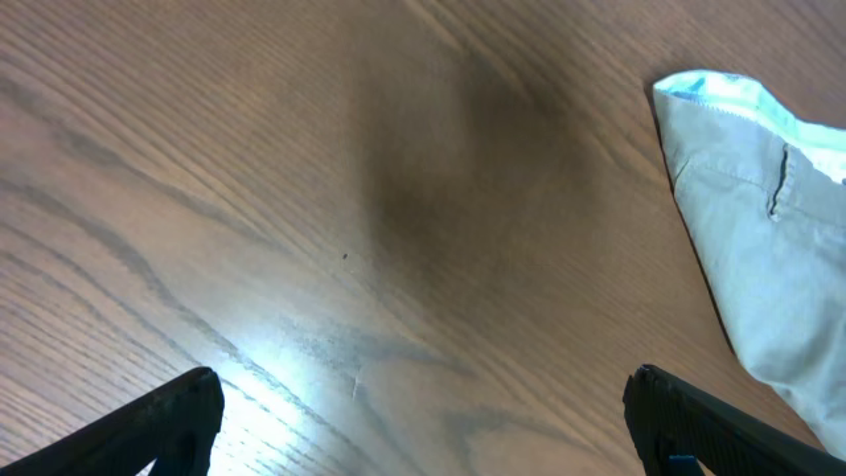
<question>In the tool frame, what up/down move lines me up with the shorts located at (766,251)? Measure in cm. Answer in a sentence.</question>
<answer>The gripper's vertical error to the shorts located at (766,251), expressed in its own frame, is 7.9 cm down.</answer>
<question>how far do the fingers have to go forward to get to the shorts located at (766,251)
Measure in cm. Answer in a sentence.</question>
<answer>The axial distance from the jaws to the shorts located at (766,251) is 21.7 cm.</answer>
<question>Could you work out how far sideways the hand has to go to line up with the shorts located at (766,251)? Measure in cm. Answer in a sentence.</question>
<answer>The left/right displacement of the shorts located at (766,251) relative to the tool tip is 26.0 cm right.</answer>
